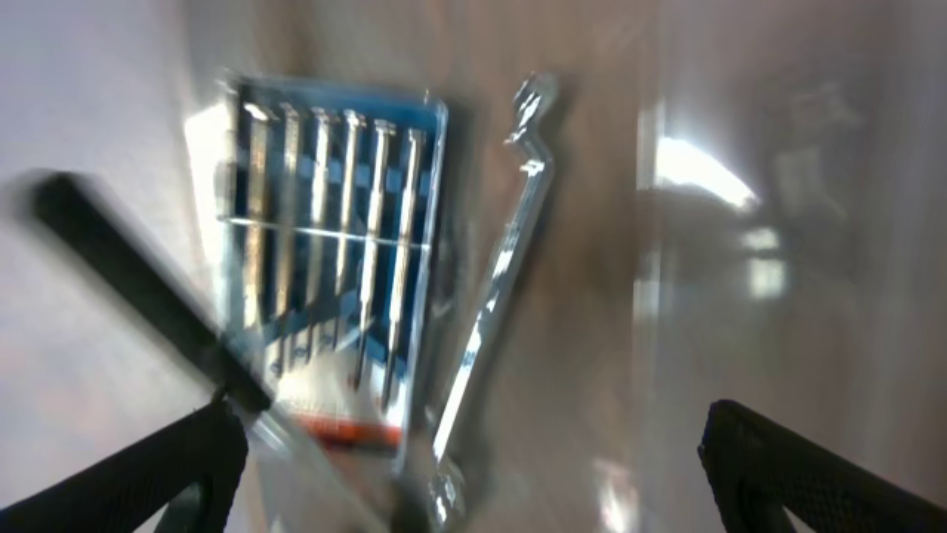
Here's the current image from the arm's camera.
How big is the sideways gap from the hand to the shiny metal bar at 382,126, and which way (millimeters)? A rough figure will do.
Left 32 millimeters
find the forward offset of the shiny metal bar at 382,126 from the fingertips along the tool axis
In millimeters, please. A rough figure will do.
107 millimeters
